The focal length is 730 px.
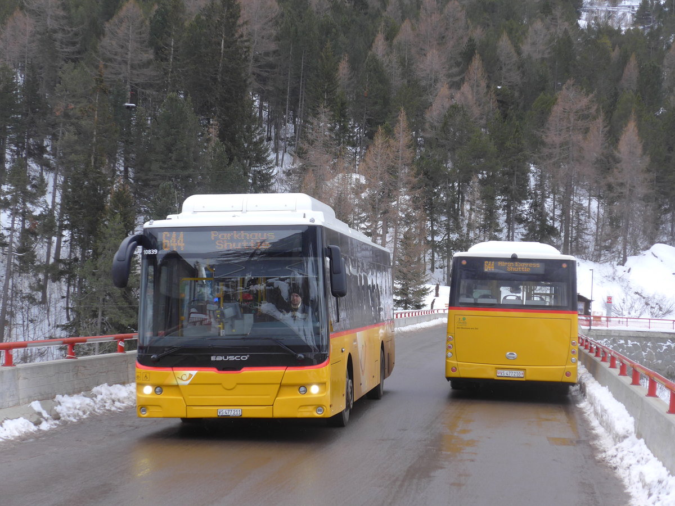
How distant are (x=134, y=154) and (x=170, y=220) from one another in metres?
50.9

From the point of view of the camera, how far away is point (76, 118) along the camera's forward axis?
60188 millimetres

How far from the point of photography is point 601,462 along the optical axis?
29.1ft

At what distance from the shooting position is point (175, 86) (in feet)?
226

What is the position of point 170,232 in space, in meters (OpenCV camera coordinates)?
(-2.18, -0.27, 9.53)

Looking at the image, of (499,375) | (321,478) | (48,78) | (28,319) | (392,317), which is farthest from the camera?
(48,78)

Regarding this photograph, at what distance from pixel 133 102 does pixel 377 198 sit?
26919 millimetres

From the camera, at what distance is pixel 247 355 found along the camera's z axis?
9141 mm

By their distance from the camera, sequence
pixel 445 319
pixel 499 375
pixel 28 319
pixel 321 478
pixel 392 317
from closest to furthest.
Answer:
pixel 321 478 < pixel 499 375 < pixel 392 317 < pixel 28 319 < pixel 445 319

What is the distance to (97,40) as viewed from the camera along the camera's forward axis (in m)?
75.9

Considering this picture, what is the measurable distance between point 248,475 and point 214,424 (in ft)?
11.8

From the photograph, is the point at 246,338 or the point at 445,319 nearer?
the point at 246,338

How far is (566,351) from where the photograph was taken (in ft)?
46.5

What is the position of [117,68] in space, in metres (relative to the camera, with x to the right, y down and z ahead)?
(-22.12, -18.61, 73.56)

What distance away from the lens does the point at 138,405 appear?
367 inches

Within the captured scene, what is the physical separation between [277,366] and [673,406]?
456 centimetres

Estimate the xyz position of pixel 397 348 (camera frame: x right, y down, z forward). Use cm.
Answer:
(253, 402, 3061)

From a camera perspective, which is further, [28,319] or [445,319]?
[445,319]

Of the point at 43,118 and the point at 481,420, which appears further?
the point at 43,118

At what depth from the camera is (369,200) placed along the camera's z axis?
60594 mm

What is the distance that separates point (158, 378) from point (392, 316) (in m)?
9.25

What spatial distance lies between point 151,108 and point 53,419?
204 feet

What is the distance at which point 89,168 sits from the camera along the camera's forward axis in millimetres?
51281
